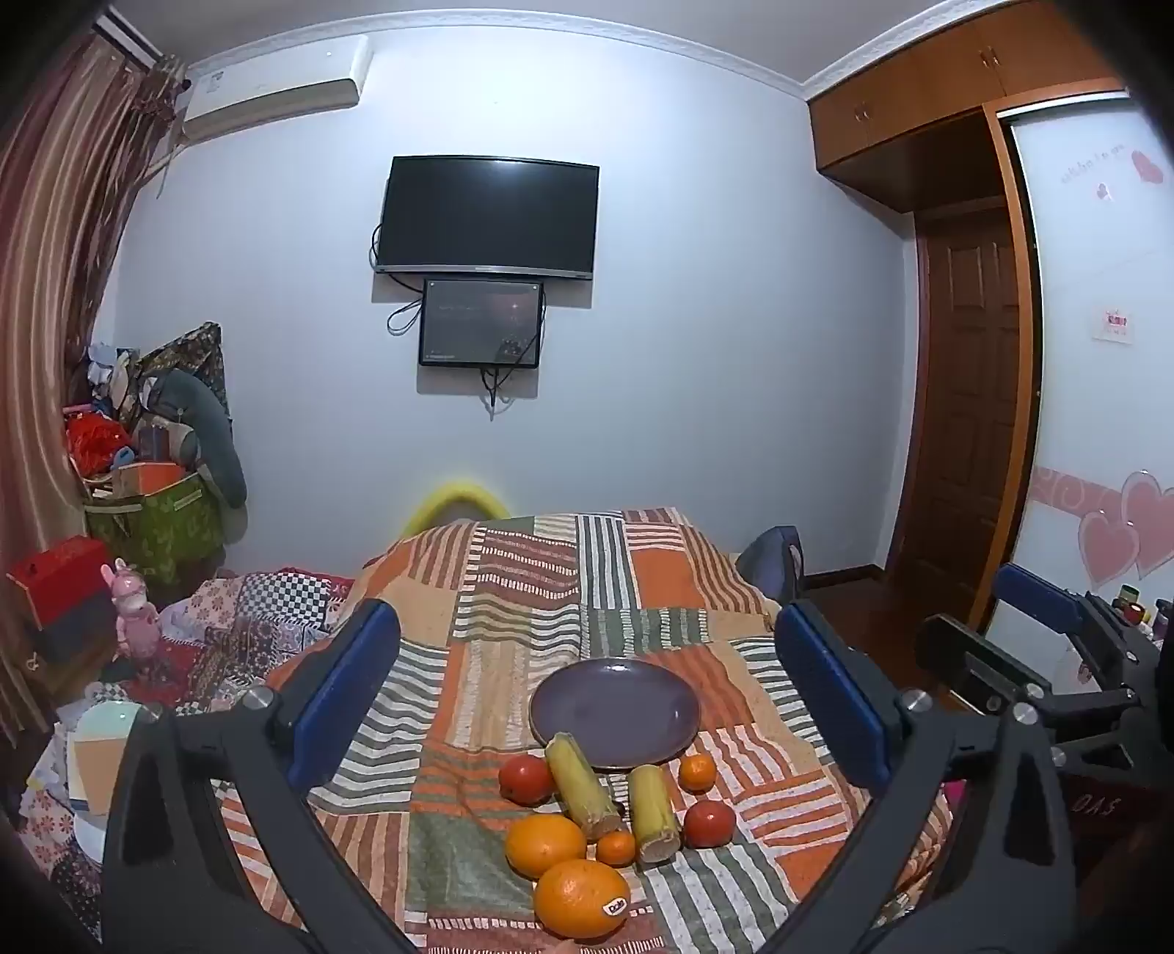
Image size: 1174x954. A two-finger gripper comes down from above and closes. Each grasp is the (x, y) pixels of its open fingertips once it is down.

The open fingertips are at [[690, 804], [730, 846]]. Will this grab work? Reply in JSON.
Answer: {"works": true}

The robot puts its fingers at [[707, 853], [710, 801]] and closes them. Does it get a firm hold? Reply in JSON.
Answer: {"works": true}

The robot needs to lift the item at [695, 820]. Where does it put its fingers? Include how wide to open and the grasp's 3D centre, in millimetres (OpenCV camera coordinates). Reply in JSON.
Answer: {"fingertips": [[679, 812], [741, 837]], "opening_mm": 62, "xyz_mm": [103, 299, 287]}

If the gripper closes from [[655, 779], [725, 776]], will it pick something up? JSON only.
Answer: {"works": false, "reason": "blocked"}

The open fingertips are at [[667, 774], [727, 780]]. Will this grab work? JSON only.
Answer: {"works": true}

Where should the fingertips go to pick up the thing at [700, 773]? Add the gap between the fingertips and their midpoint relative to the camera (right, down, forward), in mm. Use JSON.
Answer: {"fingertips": [[668, 771], [726, 783]], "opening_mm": 60, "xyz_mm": [105, 294, 354]}

